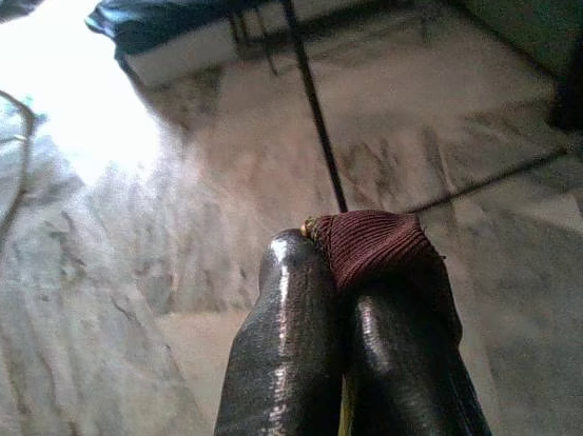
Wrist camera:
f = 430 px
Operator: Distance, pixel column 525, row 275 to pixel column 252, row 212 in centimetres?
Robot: 55.2 centimeters
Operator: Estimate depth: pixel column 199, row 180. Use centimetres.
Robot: 101.8 centimeters
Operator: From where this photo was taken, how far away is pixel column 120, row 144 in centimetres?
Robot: 113.6 centimeters
